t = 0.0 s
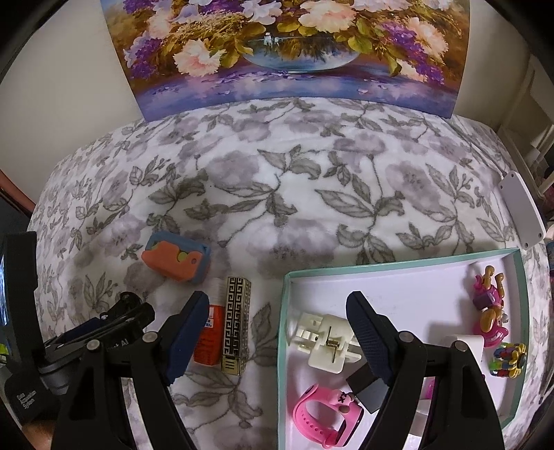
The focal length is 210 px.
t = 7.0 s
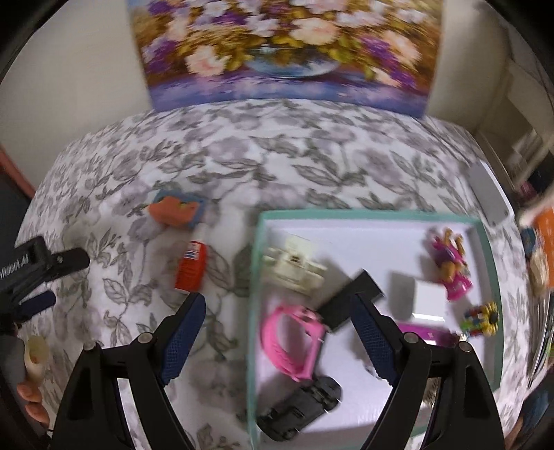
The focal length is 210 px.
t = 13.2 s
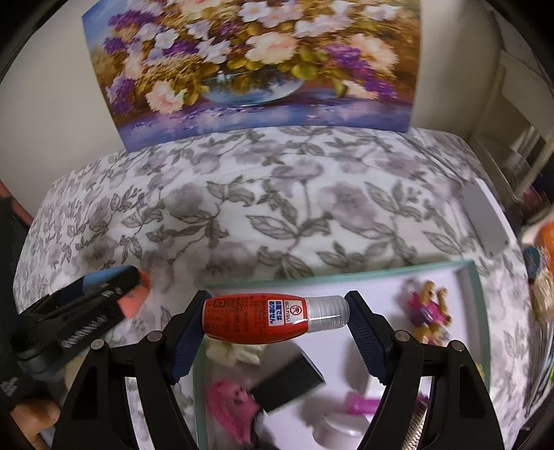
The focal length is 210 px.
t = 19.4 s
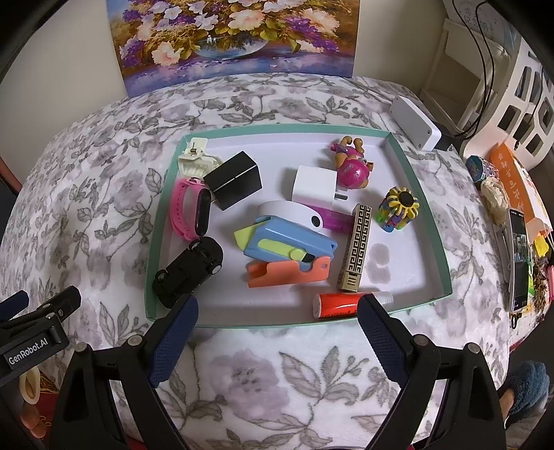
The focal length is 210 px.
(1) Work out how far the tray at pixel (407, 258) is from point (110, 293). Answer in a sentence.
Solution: The distance from the tray at pixel (407, 258) to point (110, 293) is 13.4 inches.
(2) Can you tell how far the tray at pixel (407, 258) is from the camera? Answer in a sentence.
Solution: The camera sees the tray at pixel (407, 258) at a depth of 7.8 inches.
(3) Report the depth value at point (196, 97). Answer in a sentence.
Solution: Along the camera's viewing axis, point (196, 97) is 13.4 inches out.
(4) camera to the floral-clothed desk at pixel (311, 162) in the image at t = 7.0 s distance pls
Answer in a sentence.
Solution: From where the picture was taken, the floral-clothed desk at pixel (311, 162) in the image at t = 7.0 s is about 10.4 inches away.
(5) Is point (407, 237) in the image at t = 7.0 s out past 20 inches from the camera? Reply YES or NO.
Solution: NO
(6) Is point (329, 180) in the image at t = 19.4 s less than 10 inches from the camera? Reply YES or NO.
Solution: YES
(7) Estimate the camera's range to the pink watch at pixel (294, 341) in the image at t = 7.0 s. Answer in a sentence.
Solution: The pink watch at pixel (294, 341) in the image at t = 7.0 s sits 6.9 inches from the camera.
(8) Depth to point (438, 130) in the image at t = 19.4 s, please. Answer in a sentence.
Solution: Looking through the camera, point (438, 130) in the image at t = 19.4 s is about 9.2 inches away.
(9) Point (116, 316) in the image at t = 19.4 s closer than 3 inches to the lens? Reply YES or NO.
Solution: NO
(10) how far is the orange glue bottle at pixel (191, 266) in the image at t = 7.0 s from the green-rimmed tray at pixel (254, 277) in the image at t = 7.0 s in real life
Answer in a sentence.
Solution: The actual distance between the green-rimmed tray at pixel (254, 277) in the image at t = 7.0 s and the orange glue bottle at pixel (191, 266) in the image at t = 7.0 s is close to 2.6 inches.
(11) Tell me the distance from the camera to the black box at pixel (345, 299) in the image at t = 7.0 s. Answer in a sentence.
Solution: Looking through the camera, the black box at pixel (345, 299) in the image at t = 7.0 s is about 6.0 inches away.
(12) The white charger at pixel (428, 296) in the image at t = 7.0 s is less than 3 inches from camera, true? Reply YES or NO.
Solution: NO
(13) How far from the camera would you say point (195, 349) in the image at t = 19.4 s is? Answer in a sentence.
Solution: The distance between the lens and point (195, 349) in the image at t = 19.4 s is 6.6 inches.
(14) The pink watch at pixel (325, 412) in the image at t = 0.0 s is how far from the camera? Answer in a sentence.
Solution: The z-distance from the camera to the pink watch at pixel (325, 412) in the image at t = 0.0 s is 5.1 inches.
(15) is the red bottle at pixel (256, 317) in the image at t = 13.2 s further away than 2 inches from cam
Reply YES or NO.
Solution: YES
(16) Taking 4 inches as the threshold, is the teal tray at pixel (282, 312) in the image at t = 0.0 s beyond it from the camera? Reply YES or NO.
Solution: YES
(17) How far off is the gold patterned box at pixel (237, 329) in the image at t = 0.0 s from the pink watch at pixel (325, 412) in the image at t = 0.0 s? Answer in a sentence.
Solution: The pink watch at pixel (325, 412) in the image at t = 0.0 s and the gold patterned box at pixel (237, 329) in the image at t = 0.0 s sit about 4.2 inches from each other.
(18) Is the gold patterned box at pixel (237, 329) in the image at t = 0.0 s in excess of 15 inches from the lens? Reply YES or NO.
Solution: NO
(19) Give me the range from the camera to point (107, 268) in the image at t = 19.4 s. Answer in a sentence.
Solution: Along the camera's viewing axis, point (107, 268) in the image at t = 19.4 s is 7.9 inches out.
